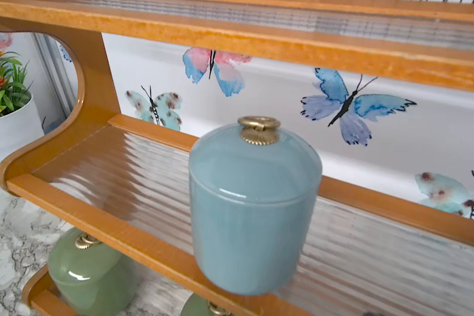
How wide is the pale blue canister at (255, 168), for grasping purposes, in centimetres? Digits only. 6.5
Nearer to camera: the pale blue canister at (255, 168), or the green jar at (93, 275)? pale blue canister
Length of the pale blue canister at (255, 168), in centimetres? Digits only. 9.7
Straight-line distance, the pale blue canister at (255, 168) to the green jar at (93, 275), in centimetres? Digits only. 20.4
